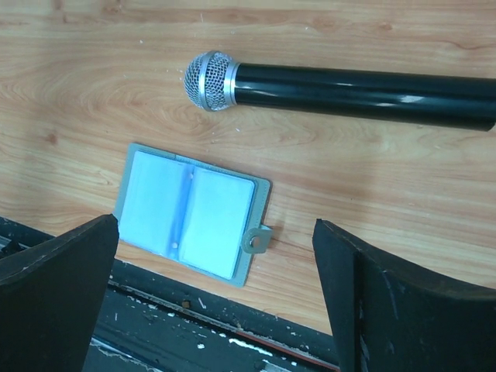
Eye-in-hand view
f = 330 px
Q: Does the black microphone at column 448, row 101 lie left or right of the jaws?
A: Right.
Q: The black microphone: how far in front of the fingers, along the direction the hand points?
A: 4.1 in.
